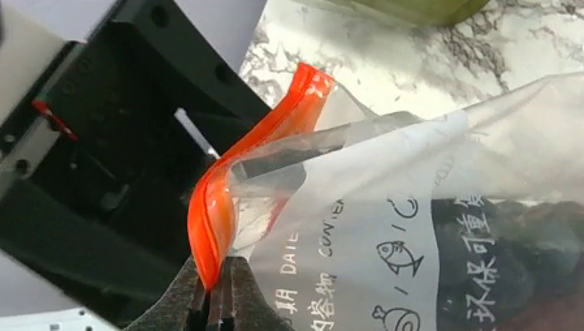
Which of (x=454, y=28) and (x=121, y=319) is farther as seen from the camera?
(x=454, y=28)

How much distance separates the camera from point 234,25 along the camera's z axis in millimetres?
728

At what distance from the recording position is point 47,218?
17.1 centimetres

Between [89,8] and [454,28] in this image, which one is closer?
[454,28]

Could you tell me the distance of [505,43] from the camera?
42.3 cm

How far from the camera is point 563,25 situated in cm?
39.1

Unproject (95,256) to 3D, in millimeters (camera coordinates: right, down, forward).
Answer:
(-65, 30, 179)

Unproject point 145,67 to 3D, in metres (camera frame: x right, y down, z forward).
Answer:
(-0.056, -0.037, 0.211)

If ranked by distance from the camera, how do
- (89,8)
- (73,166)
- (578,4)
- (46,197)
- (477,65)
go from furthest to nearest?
(89,8), (477,65), (578,4), (73,166), (46,197)

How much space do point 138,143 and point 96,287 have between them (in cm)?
5.6

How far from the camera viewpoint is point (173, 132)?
0.744 feet

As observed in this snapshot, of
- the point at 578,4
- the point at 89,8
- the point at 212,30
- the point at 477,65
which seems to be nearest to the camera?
the point at 578,4

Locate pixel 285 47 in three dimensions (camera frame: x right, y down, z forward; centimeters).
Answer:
(-0.9, -13.2, 64.6)

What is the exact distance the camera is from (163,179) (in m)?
0.222

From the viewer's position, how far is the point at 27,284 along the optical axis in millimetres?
745

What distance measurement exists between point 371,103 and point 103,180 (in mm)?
353

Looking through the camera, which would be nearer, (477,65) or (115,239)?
(115,239)

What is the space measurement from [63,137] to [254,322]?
0.129m

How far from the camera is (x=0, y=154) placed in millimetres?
184

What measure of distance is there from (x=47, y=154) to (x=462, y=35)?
356mm

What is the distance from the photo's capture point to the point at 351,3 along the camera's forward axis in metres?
0.408

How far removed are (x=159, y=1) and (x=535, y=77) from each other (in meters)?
0.290
